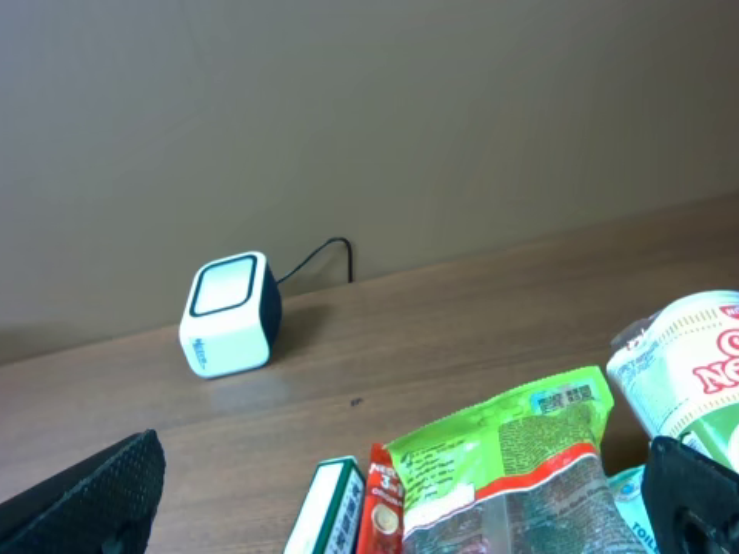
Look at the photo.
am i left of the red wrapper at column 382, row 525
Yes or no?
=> no
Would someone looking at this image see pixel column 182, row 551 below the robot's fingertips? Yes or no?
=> yes
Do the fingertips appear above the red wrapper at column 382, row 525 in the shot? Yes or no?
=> yes
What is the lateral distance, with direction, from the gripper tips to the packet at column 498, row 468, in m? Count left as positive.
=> -0.05
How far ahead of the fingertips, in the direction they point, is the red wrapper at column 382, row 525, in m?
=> 0.13
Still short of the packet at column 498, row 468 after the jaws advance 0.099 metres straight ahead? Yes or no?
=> yes
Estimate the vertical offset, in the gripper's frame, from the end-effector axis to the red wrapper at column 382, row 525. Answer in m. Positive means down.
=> 0.18
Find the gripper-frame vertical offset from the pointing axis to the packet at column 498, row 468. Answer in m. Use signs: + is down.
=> 0.13
